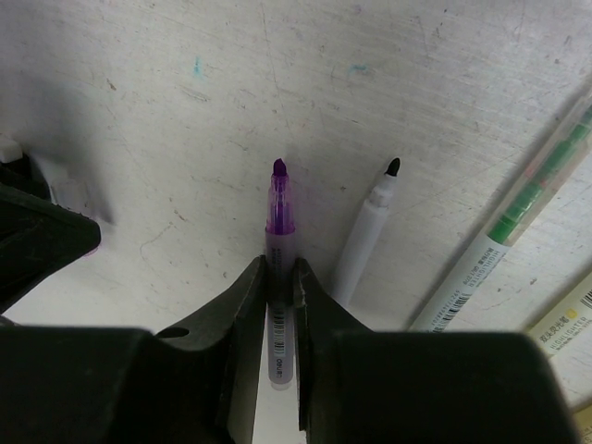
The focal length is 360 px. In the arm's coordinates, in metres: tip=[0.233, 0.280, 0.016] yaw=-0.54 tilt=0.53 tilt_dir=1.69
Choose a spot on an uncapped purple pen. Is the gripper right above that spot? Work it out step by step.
Uncapped purple pen: at (277, 223)
Where the gripper would land: (280, 267)
Gap right in the image ≈ 0.003 m
Gap up in the image ≈ 0.026 m
Image right, in the arm's axes = (cos(yaw), sin(yaw)) = (cos(-0.54), sin(-0.54)) = (0.858, -0.514)
Image up, in the arm's axes = (-sin(yaw), cos(yaw)) = (0.514, 0.858)
Move = gap right × image right + gap up × image up = 0.003 × (0.858, -0.514) + 0.026 × (0.514, 0.858) = (0.016, 0.021) m
New position = tip + move = (0.233, 0.280) + (0.016, 0.021) = (0.249, 0.301) m
Length of the move = √(0.016² + 0.021²) = 0.026 m
Lined up (within 0.02 m)? 0.026 ≥ 0.02, so no
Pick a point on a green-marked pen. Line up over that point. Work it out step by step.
Green-marked pen: at (510, 230)
Where the gripper would land: (280, 267)
Gap right in the image ≈ 0.075 m
Gap up in the image ≈ 0.034 m
Image right, in the arm's axes = (cos(yaw), sin(yaw)) = (cos(-0.54), sin(-0.54)) = (0.858, -0.514)
Image up, in the arm's axes = (-sin(yaw), cos(yaw)) = (0.514, 0.858)
Move = gap right × image right + gap up × image up = 0.075 × (0.858, -0.514) + 0.034 × (0.514, 0.858) = (0.082, -0.009) m
New position = tip + move = (0.233, 0.280) + (0.082, -0.009) = (0.315, 0.271) m
Length of the move = √(0.082² + (-0.009)²) = 0.082 m
Already lined up (within 0.02 m)? 0.082 ≥ 0.02, so no
